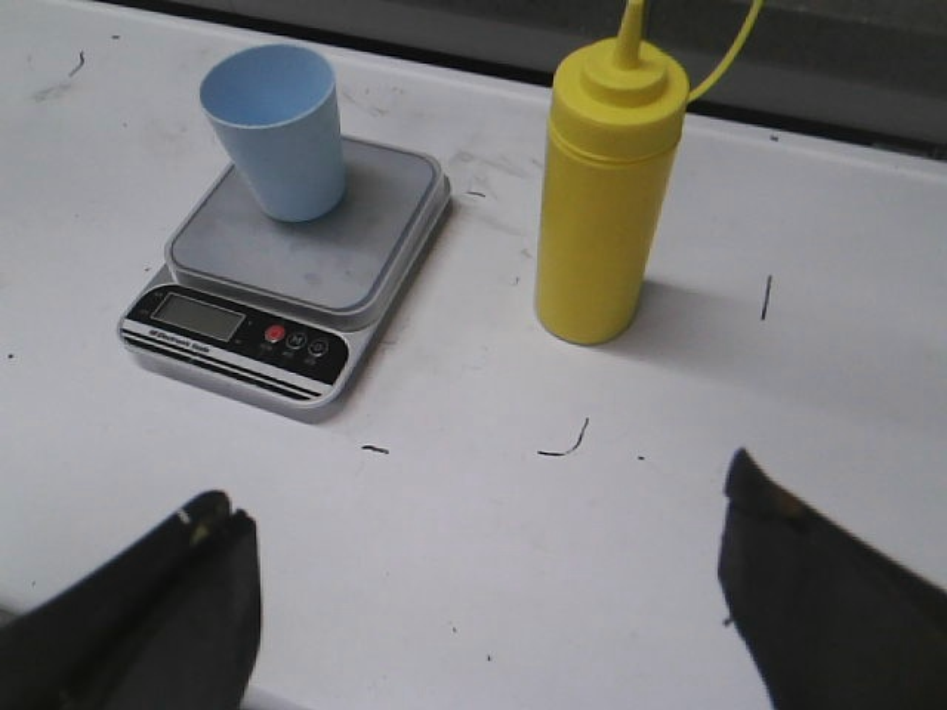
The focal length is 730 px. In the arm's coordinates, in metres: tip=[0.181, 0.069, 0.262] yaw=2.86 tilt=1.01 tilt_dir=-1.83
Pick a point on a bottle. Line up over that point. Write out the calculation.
Bottle: at (598, 206)
Spot straight below the gripper: below the picture
Error right in the picture ≈ 0.054 m
Error up in the picture ≈ 0.217 m
Picture right, in the arm's axes = (cos(yaw), sin(yaw)) = (cos(2.86), sin(2.86)) = (-0.961, 0.278)
Picture up, in the arm's axes = (-sin(yaw), cos(yaw)) = (-0.278, -0.961)
Move = error right · picture right + error up · picture up = 0.054 · (-0.961, 0.278) + 0.217 · (-0.278, -0.961) = (-0.112, -0.194) m
Goal = tip + move = (0.181, 0.069) + (-0.112, -0.194) = (0.069, -0.125) m
Distance to move = √((-0.112)² + (-0.194)²) = 0.224 m
Lined up to begin with (within 0.02 m)? 0.224 ≥ 0.02, so no
